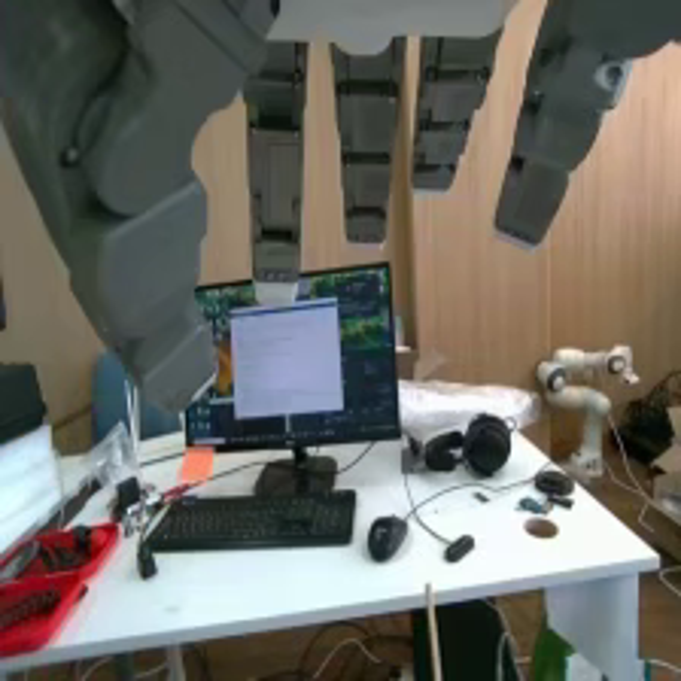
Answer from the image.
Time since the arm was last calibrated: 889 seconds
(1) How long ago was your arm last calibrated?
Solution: My arm was last calibrated 889 seconds ago.
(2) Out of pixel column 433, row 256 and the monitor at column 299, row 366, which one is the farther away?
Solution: Pixel column 433, row 256
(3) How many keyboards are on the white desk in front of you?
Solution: One keyboard
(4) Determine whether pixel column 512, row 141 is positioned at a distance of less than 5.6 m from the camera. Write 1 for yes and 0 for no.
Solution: 1
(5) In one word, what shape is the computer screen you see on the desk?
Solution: Rectangular
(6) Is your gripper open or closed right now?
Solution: My gripper is open, with its fingers extended and spread.
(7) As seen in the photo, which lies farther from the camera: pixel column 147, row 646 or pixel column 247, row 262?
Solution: Pixel column 247, row 262
